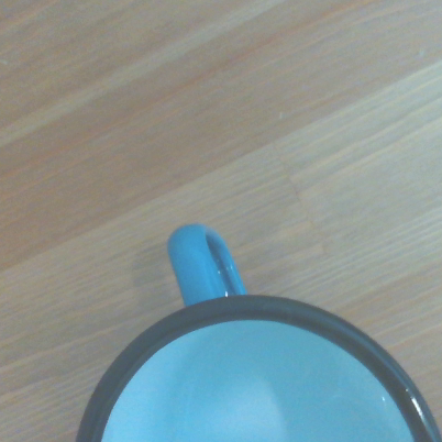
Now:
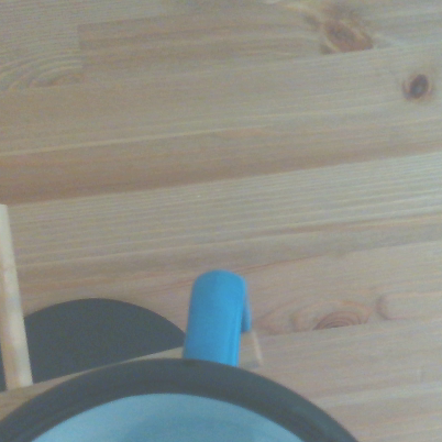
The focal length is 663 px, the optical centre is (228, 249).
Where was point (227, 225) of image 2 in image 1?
out of view
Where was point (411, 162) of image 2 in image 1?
out of view
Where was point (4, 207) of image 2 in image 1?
out of view
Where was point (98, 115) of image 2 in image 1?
out of view
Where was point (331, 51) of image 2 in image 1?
out of view
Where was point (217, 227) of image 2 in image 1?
out of view
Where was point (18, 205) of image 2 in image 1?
out of view
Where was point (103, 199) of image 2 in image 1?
out of view
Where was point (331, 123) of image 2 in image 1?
out of view
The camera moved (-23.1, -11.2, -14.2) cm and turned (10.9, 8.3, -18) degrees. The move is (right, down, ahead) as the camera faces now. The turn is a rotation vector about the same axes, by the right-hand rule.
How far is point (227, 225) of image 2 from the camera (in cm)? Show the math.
Match in image 1: out of view, so can't triangulate
Estimated depth ≈ 42.3 cm
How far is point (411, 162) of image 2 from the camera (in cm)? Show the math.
Match in image 1: out of view, so can't triangulate
Estimated depth ≈ 43.7 cm
